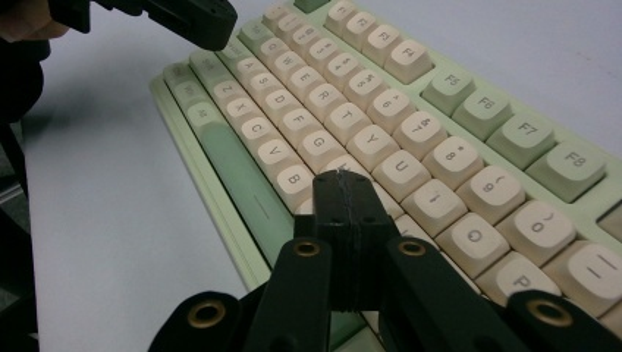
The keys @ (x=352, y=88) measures 0.018m across.
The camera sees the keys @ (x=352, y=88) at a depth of 0.156m.
